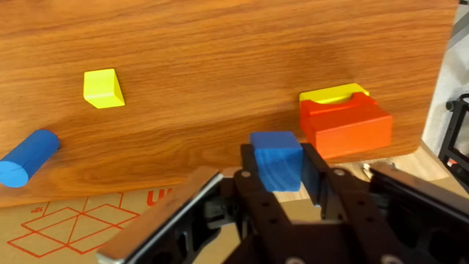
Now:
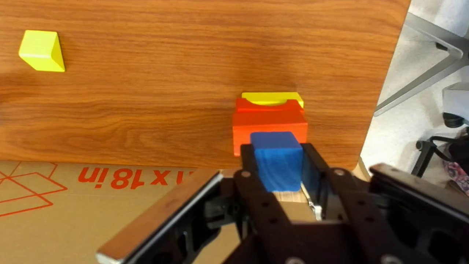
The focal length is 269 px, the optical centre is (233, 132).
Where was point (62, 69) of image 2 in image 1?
[123, 103]
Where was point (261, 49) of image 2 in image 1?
[315, 47]
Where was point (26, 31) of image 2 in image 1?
[85, 73]
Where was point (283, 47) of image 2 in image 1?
[338, 41]
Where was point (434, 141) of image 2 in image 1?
[464, 99]
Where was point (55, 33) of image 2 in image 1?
[112, 69]
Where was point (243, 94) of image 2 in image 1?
[302, 95]
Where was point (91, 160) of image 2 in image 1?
[157, 184]
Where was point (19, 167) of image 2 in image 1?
[88, 201]
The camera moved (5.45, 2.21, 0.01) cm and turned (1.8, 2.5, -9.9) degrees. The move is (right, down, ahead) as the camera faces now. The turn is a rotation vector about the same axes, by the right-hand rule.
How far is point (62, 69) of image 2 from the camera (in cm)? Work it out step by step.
In image 1: (123, 103)
Lens distortion: small
Corrected for the turn = (123, 103) rotated by (-1.8, -2.5, 9.9) degrees = (116, 91)
Disparity in x = 116 - 62 = 54 px
Pixels from centre = 116 - 233 = -117 px
Depth = (focal length * move right - pixels from centre * move ahead) / disparity = (269 * 5.45 - (-117) * 0.01) / 54 = (1466.05 - (-1.17)) / 54 = 1467.22 / 54 = 27.2 cm
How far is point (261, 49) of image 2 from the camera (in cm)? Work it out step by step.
In image 1: (315, 47)
Lens distortion: small
Corrected for the turn = (315, 47) rotated by (-1.8, -2.5, 9.9) degrees = (314, 71)
Disparity in x = 314 - 261 = 53 px
Pixels from centre = 314 - 233 = 81 px
Depth = (focal length * move right - pixels from centre * move ahead) / disparity = (269 * 5.45 - 81 * 0.01) / 53 = (1466.05 - 0.81) / 53 = 1465.24 / 53 = 27.6 cm
